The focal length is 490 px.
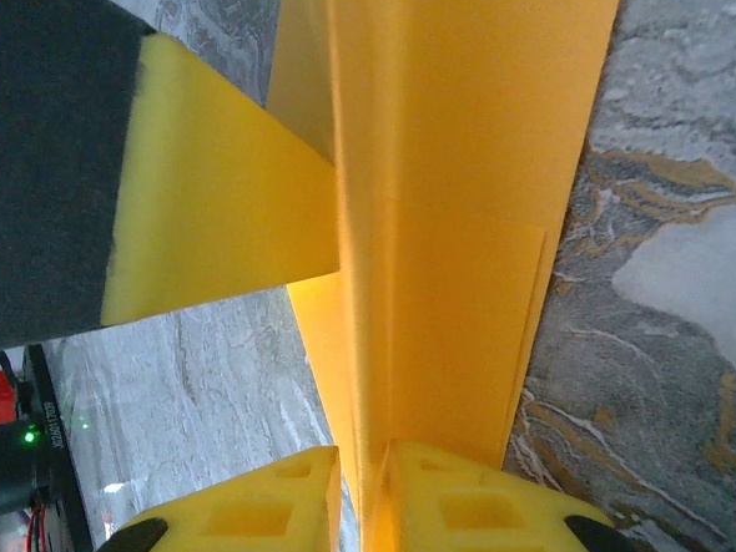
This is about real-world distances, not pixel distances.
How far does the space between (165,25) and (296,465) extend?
7.62 inches

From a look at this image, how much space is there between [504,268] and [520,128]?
2.3cm

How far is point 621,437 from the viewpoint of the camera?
71 mm

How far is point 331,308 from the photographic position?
113mm

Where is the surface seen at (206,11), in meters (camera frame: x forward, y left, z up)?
(0.171, 0.057, 0.093)

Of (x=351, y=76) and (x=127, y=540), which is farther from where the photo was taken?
(x=351, y=76)

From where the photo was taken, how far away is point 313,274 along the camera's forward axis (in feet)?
0.28

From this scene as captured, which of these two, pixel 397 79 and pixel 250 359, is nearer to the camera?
pixel 397 79

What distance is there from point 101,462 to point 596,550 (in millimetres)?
284

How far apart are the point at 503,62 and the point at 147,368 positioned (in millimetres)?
195

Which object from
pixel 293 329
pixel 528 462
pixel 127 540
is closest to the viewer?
pixel 127 540

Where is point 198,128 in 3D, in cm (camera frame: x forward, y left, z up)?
(5.9, 2.1, 1.8)

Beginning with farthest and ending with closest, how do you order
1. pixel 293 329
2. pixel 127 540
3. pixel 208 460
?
pixel 208 460
pixel 293 329
pixel 127 540

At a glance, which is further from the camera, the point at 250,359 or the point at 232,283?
the point at 250,359

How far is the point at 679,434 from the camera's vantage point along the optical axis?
0.214ft

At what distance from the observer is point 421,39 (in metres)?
0.09

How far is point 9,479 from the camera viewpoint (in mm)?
317

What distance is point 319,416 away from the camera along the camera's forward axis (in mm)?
123

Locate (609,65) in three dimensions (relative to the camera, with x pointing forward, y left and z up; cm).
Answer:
(7.2, -3.6, 3.1)

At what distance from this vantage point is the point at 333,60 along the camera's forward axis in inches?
4.19

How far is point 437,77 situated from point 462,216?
25 millimetres

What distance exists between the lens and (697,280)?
0.06m

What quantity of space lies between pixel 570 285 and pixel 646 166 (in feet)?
0.07
